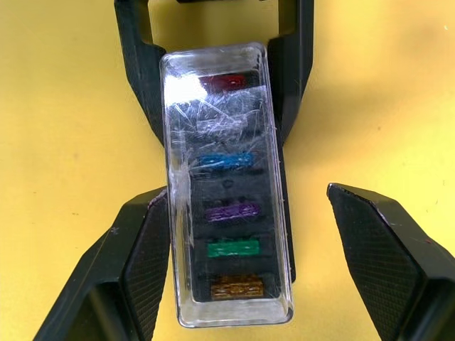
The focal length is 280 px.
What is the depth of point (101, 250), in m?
0.07
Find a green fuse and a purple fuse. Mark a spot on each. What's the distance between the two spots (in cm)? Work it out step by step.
Green fuse: pixel (240, 248), depth ≈ 10.1 cm
Purple fuse: pixel (242, 209), depth ≈ 10.3 cm
Gap across the image ≈ 1.4 cm
Depth gap = 10.3 - 10.1 = 0.2 cm
Straight-line distance = √(gap across the image² + depth gap²) = √(1.4² + 0.2²) = 1.4 cm
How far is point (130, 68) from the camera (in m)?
0.11
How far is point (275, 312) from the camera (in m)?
0.10
